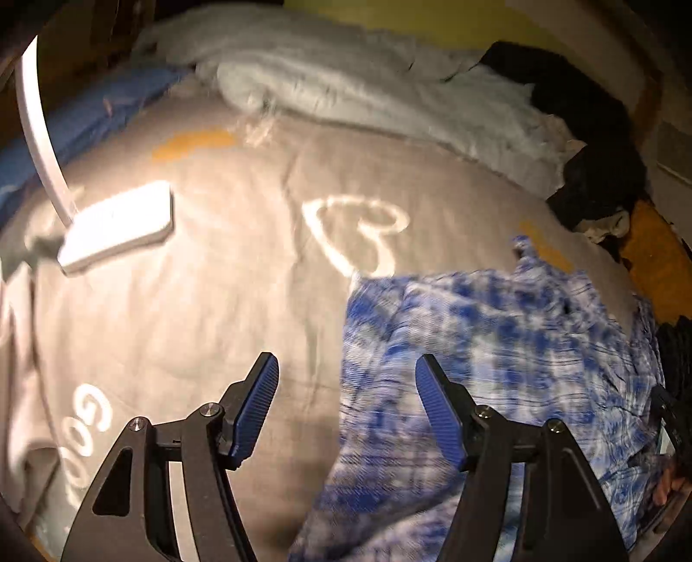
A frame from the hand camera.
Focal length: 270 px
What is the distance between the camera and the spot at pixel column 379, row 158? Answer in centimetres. 37.7cm
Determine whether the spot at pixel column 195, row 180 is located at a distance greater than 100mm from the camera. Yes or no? Yes
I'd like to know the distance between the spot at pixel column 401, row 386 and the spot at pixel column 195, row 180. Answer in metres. 0.288m
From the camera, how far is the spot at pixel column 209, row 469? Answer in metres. 0.049m
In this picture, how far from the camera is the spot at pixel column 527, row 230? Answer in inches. 14.1in
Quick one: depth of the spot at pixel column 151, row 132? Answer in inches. 12.2in
